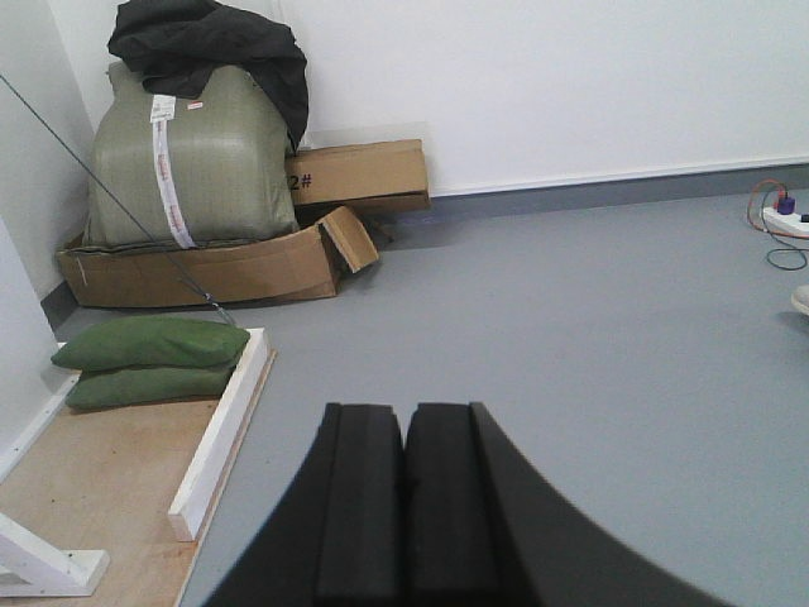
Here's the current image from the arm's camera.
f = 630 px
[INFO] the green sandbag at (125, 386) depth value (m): 1.600
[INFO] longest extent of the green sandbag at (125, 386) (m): 0.419
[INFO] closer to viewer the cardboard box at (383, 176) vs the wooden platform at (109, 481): wooden platform
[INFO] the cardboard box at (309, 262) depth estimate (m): 1.974
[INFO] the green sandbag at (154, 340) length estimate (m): 0.457
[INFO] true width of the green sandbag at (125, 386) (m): 0.086
